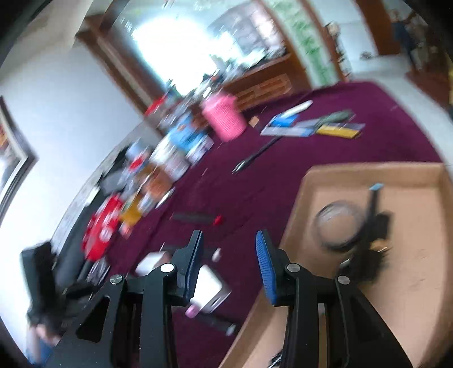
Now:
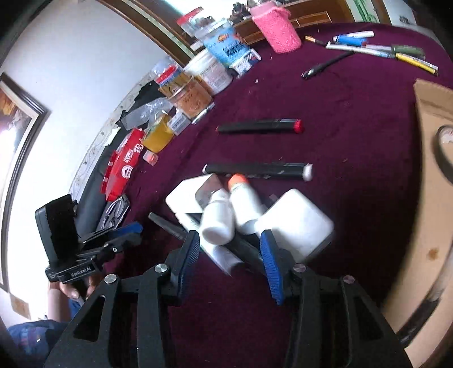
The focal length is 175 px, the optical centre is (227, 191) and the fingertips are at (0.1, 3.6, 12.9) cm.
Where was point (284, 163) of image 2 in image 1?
[204, 248]
